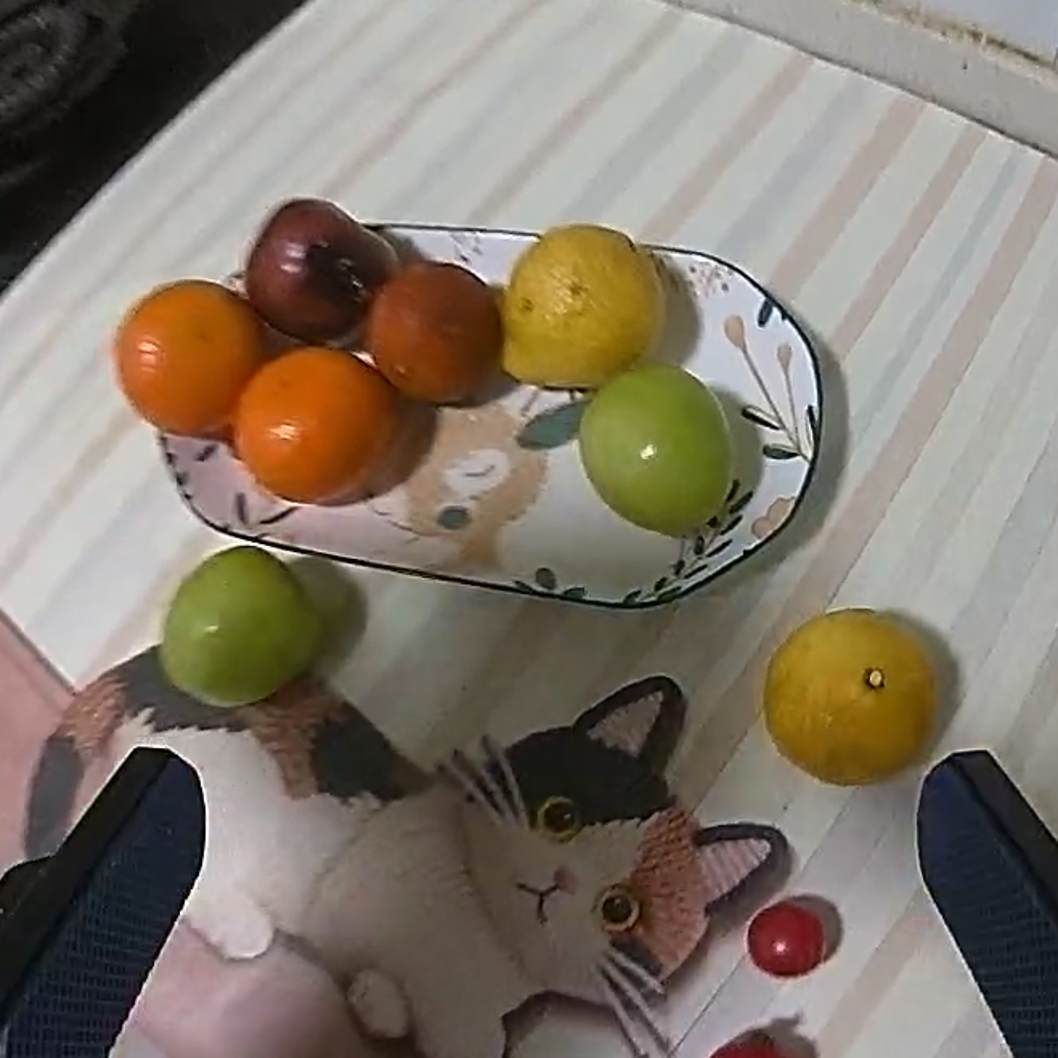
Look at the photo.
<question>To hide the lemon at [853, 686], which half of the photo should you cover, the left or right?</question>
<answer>Right.</answer>
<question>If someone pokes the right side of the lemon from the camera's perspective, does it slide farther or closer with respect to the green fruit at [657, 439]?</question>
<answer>Closer.</answer>
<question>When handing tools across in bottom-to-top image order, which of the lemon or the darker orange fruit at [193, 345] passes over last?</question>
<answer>The darker orange fruit.</answer>
